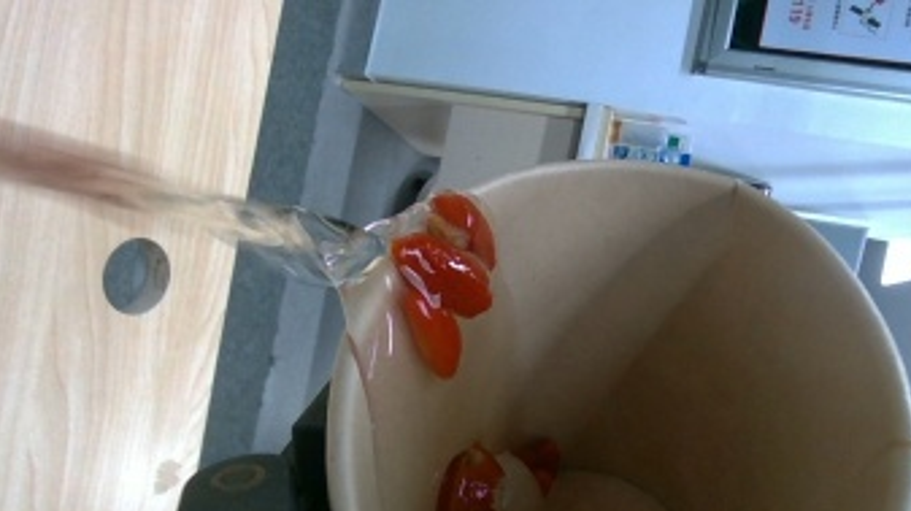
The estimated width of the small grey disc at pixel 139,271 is 0.040 m.
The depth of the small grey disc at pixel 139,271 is 0.372 m.
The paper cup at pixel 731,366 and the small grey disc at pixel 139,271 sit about 0.395 m from each other.
